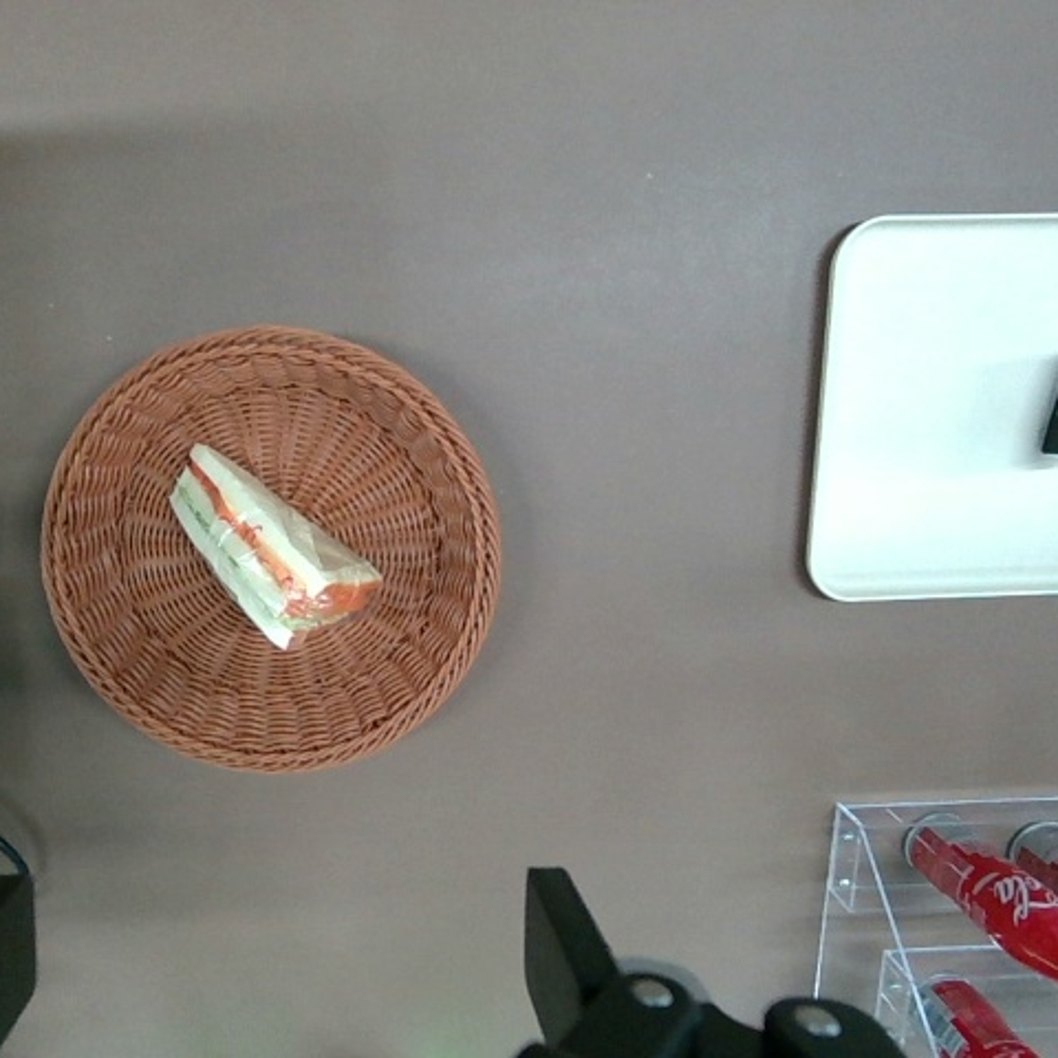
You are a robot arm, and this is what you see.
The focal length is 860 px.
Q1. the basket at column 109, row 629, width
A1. 11.7 inches

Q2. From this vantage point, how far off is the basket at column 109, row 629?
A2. 22.8 inches

